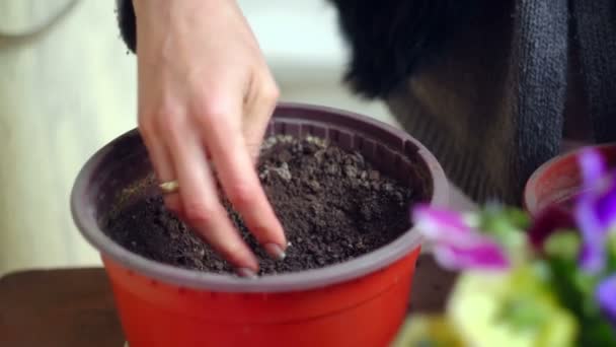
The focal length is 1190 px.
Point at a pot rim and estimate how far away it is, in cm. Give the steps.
Pixel: (259, 282)
Edges: (89, 243), (445, 203)
Size in the image = √((445 - 89)² + (243 - 203)²) = 358 px
Real size ≈ 19.0 cm
Depth = focal length · real size / size in the image = 1190 · 19.0 / 358 = 63.2 cm
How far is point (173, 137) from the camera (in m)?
0.634
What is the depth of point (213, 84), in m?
0.643
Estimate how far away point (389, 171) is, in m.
0.808
